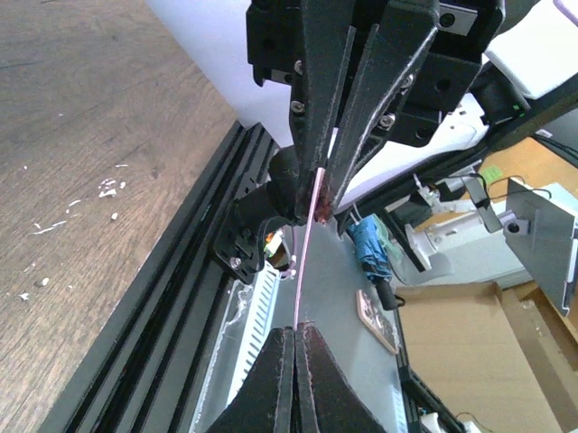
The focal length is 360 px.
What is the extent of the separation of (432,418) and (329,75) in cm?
76.6

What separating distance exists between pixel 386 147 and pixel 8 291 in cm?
36.8

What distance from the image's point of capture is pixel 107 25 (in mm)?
460

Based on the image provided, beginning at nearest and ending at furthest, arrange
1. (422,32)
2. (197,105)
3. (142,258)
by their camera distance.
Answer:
1. (422,32)
2. (142,258)
3. (197,105)

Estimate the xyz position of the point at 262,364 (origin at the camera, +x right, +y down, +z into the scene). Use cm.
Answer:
(-0.6, 2.8, 6.9)

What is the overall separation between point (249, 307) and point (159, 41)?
43.9 cm

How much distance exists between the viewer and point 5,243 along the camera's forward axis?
24.1 centimetres

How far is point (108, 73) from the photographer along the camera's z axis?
416 millimetres

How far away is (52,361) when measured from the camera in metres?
0.231

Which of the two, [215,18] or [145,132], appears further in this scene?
[215,18]

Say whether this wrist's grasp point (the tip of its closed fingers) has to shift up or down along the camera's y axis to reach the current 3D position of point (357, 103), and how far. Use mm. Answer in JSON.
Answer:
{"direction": "up", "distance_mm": 73}

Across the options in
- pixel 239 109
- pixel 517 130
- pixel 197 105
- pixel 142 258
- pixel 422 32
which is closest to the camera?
pixel 422 32

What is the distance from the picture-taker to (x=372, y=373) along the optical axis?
0.609m

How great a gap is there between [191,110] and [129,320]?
34.8 cm

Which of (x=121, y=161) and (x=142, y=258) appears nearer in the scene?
(x=142, y=258)

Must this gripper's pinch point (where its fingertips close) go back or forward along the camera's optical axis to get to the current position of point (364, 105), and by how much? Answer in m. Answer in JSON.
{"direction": "forward", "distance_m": 0.021}

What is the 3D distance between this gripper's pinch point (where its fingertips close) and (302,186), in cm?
5.0

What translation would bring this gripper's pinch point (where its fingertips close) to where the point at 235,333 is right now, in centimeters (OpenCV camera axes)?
(-6.3, 8.8, 28.7)

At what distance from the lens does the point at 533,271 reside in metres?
0.762

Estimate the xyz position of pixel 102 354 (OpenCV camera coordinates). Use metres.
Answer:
(-0.141, 0.100, 0.260)

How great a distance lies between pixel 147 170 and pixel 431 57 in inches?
13.05

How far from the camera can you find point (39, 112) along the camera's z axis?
1.024ft

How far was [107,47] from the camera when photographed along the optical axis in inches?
17.21

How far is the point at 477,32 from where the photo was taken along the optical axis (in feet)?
0.461

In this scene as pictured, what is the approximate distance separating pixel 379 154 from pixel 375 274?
44.9 cm

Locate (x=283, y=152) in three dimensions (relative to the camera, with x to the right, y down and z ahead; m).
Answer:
(-0.012, -0.082, 0.429)

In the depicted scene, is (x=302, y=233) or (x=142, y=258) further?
(x=302, y=233)
